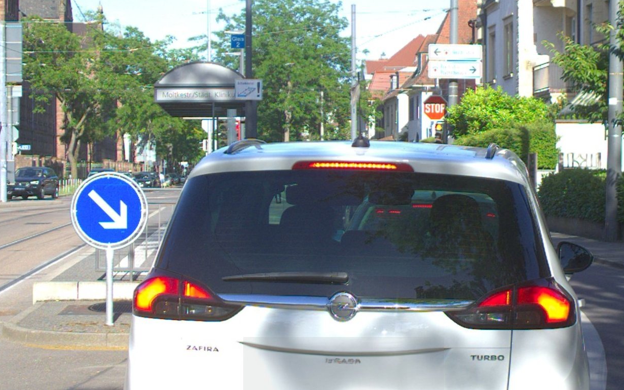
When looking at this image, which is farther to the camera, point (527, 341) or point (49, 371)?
point (49, 371)

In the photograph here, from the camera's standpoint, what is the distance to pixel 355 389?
6.37m

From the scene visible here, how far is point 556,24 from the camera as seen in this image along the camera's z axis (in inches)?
2629

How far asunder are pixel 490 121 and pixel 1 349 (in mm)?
43240

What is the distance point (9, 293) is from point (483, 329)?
595 inches

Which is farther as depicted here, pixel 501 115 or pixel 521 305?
pixel 501 115

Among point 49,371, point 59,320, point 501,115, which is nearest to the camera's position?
point 49,371

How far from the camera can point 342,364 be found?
6340 millimetres

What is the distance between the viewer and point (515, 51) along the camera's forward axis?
2810 inches

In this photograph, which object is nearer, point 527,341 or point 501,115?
point 527,341

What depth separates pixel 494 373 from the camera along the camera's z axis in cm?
622

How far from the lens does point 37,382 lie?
12.3m

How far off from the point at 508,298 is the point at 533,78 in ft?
203

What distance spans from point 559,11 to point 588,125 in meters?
21.7

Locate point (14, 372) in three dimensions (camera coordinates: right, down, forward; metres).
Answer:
(-2.20, 1.30, 12.94)

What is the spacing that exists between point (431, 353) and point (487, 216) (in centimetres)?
54

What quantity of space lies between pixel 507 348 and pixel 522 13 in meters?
64.7

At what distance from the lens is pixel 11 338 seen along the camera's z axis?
15.3m

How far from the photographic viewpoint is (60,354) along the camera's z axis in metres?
14.5

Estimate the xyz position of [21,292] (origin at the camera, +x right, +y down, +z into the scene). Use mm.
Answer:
(-3430, 1151, 20673)

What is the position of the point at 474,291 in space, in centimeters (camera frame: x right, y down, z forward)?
(59, 35, 640)

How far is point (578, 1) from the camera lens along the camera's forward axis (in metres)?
63.6

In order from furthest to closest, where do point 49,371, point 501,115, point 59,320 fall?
1. point 501,115
2. point 59,320
3. point 49,371
